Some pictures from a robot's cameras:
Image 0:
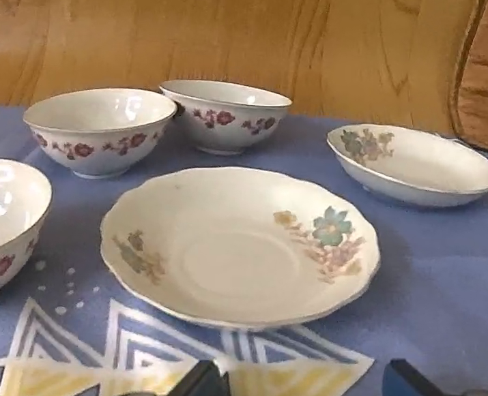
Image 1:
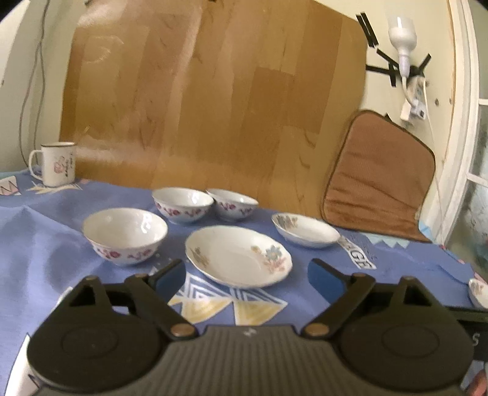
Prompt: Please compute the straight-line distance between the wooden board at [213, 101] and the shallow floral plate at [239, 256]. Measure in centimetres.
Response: roughly 36.0 centimeters

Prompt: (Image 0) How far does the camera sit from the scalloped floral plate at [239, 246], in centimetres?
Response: roughly 23.6 centimeters

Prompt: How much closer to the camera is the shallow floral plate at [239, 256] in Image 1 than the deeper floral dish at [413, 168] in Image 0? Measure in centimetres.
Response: 7.9 centimeters

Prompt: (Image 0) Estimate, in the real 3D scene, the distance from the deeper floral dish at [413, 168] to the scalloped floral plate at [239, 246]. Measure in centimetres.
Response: roughly 17.1 centimeters

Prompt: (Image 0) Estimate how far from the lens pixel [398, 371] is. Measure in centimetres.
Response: roughly 12.0 centimeters

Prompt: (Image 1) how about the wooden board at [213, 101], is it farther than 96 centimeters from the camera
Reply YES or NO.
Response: NO

